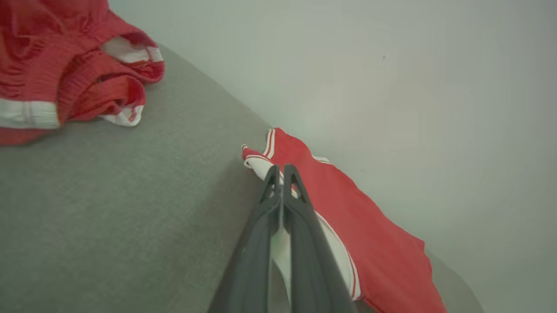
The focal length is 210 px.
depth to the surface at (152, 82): 10.5 inches
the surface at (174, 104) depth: 11.3 inches
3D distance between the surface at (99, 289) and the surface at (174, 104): 8.9 inches
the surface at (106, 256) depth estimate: 5.8 inches
